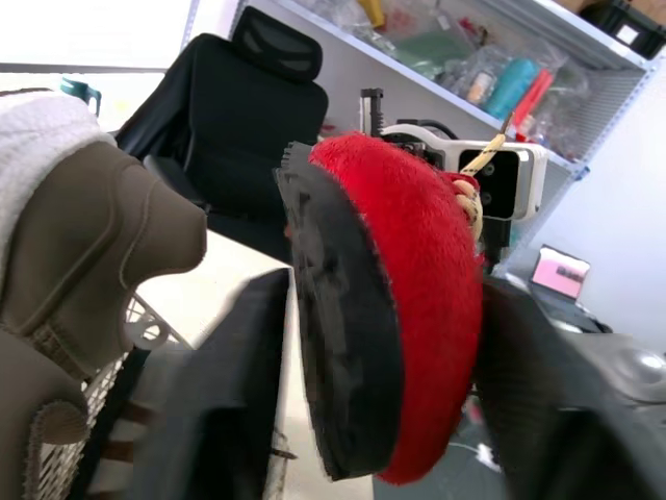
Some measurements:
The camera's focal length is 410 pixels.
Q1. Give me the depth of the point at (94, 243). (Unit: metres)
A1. 0.175

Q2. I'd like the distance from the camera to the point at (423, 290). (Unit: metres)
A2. 0.065

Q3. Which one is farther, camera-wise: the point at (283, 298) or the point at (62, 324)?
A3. point at (62, 324)

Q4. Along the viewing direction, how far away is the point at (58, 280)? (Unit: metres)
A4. 0.173

